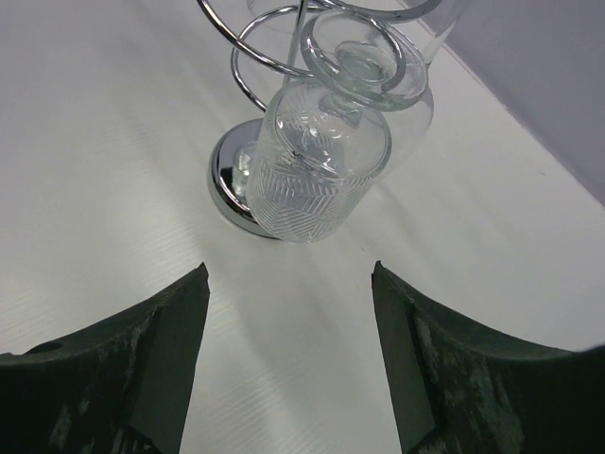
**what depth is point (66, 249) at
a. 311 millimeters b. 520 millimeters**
a

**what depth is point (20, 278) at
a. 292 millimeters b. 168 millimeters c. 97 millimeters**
a

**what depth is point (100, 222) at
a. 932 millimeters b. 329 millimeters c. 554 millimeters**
b

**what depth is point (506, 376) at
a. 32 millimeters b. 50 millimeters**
b

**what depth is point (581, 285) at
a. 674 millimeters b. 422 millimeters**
b

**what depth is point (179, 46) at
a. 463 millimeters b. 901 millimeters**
a

